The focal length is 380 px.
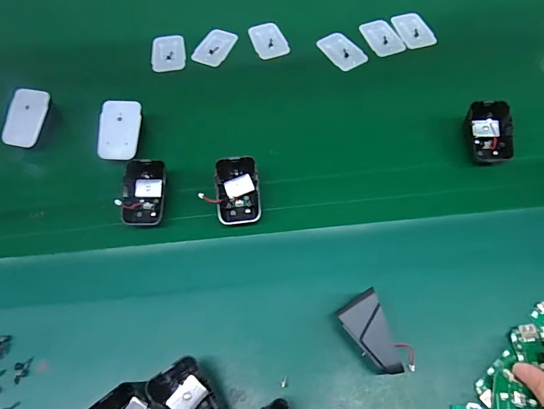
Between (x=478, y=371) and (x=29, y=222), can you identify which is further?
(x=29, y=222)

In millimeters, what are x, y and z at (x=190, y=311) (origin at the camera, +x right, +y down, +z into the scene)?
(-79, 103, 365)

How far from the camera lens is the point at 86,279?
0.365 meters

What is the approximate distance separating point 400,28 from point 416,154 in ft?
0.606

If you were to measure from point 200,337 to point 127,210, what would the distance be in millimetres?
149

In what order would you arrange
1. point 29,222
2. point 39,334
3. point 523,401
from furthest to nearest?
point 29,222 > point 39,334 > point 523,401

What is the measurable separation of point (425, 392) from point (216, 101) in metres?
0.404

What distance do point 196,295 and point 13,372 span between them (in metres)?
0.170

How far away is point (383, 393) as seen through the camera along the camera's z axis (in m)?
0.317

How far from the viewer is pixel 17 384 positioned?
33.1 cm

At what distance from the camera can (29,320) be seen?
0.357 meters

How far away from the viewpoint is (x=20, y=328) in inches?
14.01

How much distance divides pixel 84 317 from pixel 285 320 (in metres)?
0.188

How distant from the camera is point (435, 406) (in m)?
0.310

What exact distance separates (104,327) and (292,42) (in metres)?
0.431

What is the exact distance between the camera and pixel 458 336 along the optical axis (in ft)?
1.111

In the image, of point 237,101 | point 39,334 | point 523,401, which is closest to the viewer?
point 523,401

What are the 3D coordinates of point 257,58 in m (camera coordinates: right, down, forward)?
(-0.020, -0.203, 0.529)

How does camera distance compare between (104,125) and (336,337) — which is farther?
(104,125)

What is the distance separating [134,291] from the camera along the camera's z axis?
0.366m

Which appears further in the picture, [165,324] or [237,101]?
[237,101]

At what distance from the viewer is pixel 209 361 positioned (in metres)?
0.342

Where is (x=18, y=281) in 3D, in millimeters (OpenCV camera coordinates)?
(-248, 75, 370)
